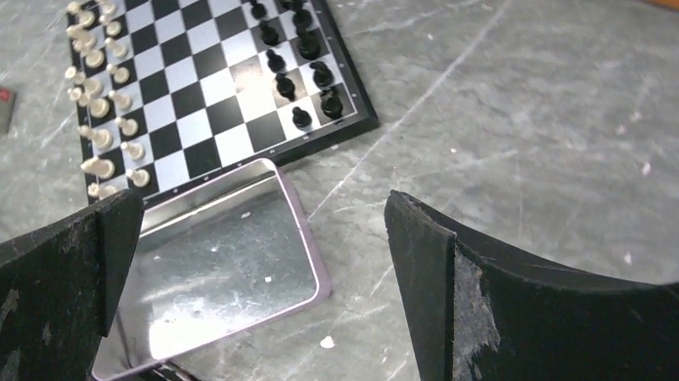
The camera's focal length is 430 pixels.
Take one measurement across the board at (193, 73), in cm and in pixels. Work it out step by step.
Physical size ≈ 28.3 cm
Edge pixels: (78, 121), (332, 16)
Size in the image = √((332 − 78)² + (121 − 16)²) = 275 px
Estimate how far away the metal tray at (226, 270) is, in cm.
36.5
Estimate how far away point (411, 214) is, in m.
0.120
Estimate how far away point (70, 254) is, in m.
0.101
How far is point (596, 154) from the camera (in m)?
0.311
